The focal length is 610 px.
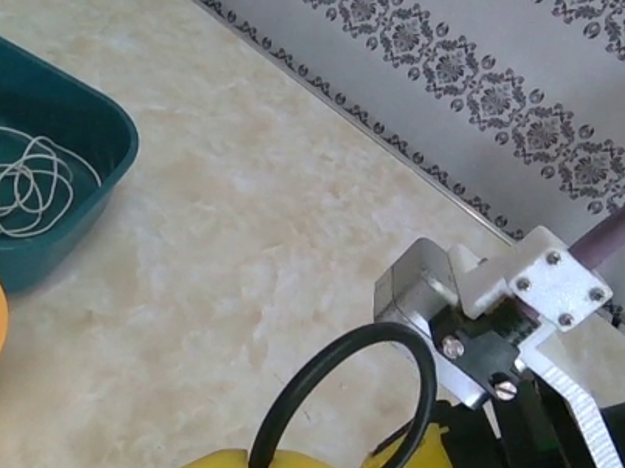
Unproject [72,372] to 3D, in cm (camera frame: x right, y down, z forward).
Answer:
(-14.1, 8.2, 34.4)

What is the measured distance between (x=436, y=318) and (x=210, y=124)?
423 mm

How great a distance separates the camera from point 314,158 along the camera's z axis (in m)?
0.589

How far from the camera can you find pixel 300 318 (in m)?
0.448

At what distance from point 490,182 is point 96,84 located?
1.420 ft

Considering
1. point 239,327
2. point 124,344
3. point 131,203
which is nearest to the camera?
point 124,344

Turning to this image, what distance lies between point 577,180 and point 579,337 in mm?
173

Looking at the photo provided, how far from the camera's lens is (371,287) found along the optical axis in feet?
1.652

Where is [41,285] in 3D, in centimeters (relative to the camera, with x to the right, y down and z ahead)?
(-17.3, 3.3, 37.3)

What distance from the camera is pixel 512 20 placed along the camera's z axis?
2.055 feet

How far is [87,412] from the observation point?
0.332m

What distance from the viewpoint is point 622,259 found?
26.37 inches

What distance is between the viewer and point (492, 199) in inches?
28.09

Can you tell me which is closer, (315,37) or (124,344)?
(124,344)

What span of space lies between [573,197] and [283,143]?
315 millimetres

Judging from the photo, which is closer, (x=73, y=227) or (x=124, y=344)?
(x=73, y=227)

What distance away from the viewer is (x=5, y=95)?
0.429 m
